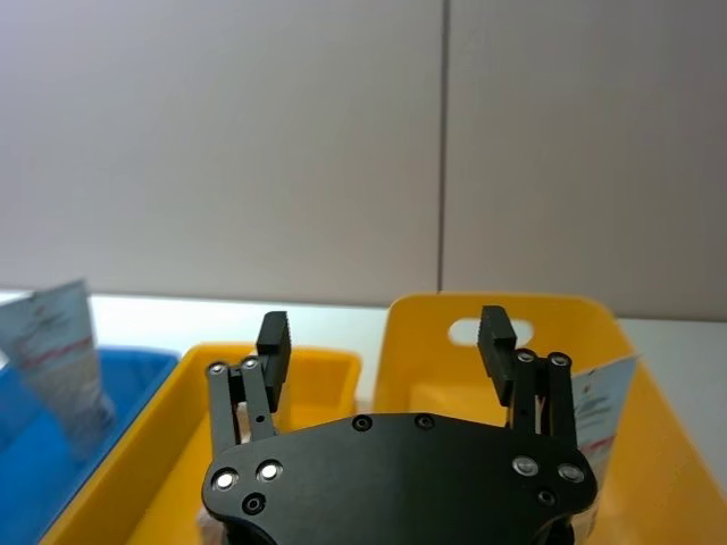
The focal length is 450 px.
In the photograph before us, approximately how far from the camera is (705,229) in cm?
46.6

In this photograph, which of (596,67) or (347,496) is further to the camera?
(596,67)

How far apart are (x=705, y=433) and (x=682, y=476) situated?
15.7cm

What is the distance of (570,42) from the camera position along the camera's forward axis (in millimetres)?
406

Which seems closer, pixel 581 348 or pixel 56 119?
pixel 581 348

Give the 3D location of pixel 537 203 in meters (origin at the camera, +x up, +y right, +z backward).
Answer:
(0.074, 0.189, -0.488)

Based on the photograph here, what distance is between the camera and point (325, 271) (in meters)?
0.594

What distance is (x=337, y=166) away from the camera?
508 mm

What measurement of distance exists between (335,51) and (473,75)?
0.456ft

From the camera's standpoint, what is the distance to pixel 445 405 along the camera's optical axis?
0.453 m

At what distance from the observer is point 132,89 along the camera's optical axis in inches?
19.75

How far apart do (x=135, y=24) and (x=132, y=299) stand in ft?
1.222

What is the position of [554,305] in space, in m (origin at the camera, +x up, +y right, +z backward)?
(-0.033, 0.182, -0.427)

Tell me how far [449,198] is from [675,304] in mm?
302

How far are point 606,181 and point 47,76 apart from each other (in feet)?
2.084

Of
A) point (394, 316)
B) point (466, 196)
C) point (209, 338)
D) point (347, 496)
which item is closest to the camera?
point (347, 496)

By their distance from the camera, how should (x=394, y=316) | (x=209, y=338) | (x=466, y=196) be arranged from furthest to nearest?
(x=209, y=338) > (x=466, y=196) > (x=394, y=316)

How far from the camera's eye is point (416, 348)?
445mm

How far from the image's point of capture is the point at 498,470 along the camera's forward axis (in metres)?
0.103

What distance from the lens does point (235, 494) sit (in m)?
0.100

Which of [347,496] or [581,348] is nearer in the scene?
[347,496]

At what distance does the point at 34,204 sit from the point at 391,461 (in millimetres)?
700

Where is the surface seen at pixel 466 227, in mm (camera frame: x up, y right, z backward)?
(51, 117, -521)
